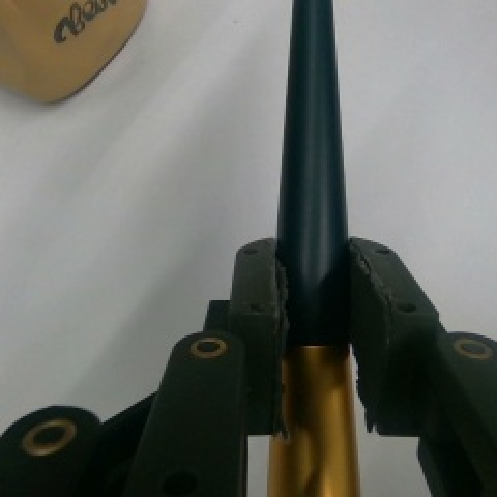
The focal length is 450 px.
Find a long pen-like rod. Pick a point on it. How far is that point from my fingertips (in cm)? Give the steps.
Where the fingertips would meet: pixel (311, 278), depth ≈ 11.4 cm
Long pen-like rod: pixel (311, 232), depth ≈ 8.5 cm
Forward = object depth − fingertip depth = 8.5 − 11.4 = -2.9 cm
Right of the fingertips ≈ -0.2 cm
Down from the fingertips ≈ -1.0 cm
Straight-line distance = √(forward² + right² + down²) = √((-2.9)² + (-0.2)² + (-1.0)²) = 3.1 cm
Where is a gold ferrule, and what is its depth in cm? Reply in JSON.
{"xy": [313, 460], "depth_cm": 7.7}
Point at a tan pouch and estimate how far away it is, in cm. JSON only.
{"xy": [36, 46], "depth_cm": 16.2}
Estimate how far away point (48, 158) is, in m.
0.189
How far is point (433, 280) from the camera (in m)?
0.177
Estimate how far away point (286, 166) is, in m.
0.090
